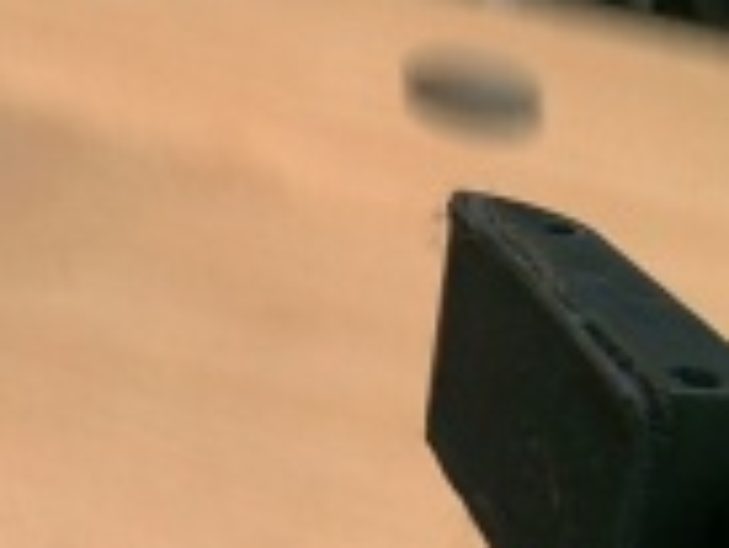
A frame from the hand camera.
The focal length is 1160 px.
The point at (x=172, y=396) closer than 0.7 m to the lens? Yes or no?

yes

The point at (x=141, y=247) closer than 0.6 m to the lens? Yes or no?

yes

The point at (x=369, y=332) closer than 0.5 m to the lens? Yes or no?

yes

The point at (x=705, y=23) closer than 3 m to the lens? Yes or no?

yes

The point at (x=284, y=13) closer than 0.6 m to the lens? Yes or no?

yes

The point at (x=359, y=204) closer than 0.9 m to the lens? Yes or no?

yes

